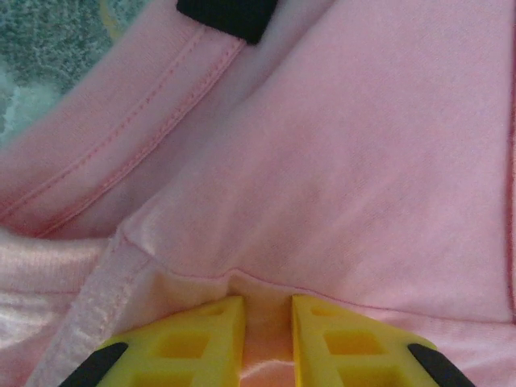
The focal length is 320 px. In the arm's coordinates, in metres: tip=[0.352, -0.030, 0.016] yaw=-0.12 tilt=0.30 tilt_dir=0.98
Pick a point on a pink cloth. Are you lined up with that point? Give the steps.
Pink cloth: pixel (328, 161)
Spot straight below the gripper: (266, 313)
Error right in the image ≈ 0.017 m
Error up in the image ≈ 0.044 m
Image right, in the arm's axes = (cos(yaw), sin(yaw)) = (cos(-0.12), sin(-0.12)) = (0.993, -0.120)
Image up, in the arm's axes = (-sin(yaw), cos(yaw)) = (0.120, 0.993)
Move = error right × image right + error up × image up = 0.017 × (0.993, -0.120) + 0.044 × (0.120, 0.993) = (0.022, 0.042) m
New position = tip + move = (0.352, -0.030) + (0.022, 0.042) = (0.374, 0.012) m
Distance to move = √(0.022² + 0.042²) = 0.047 m
Lined up (within 0.02 m)? 0.047 ≥ 0.02, so no
